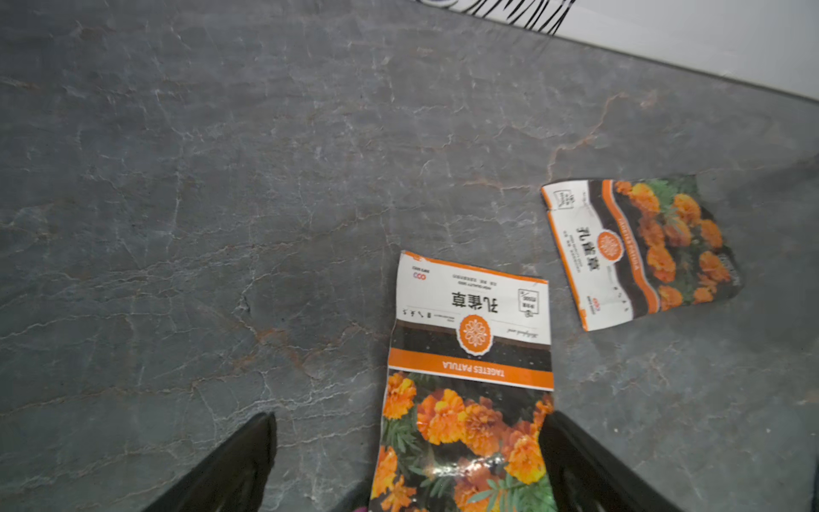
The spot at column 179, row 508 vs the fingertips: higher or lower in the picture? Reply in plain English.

The spot at column 179, row 508 is lower in the picture.

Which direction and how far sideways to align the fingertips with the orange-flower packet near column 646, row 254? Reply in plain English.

About 7.9 inches to the right, I think.

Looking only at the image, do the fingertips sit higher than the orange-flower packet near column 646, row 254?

No.

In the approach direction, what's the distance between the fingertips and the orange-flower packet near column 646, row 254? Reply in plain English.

6.0 inches or so.

